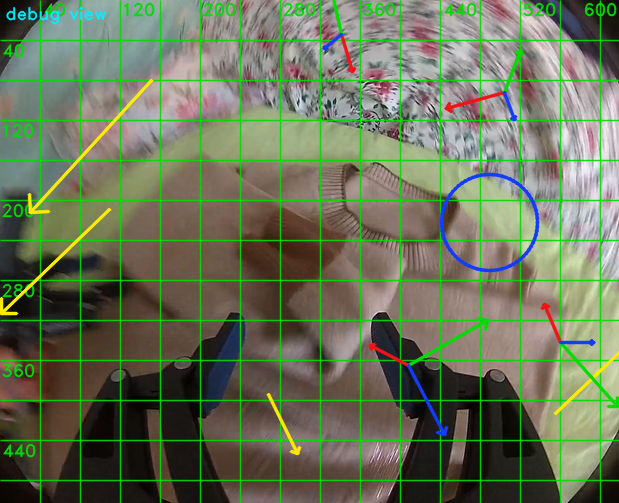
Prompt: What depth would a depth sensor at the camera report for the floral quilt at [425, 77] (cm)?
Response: 23cm.

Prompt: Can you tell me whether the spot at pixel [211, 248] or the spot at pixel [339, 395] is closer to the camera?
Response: The spot at pixel [339, 395].

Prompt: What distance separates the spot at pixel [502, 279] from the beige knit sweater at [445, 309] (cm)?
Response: 9cm.

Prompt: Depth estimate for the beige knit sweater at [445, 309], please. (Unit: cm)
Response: 16cm.

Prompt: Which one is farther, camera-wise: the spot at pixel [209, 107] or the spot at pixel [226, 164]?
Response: The spot at pixel [209, 107].

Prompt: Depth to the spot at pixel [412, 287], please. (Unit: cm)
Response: 18cm.

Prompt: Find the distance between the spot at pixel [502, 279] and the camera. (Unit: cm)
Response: 18cm.

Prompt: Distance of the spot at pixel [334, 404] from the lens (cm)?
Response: 13cm.

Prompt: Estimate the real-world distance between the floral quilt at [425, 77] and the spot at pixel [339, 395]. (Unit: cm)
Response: 38cm.

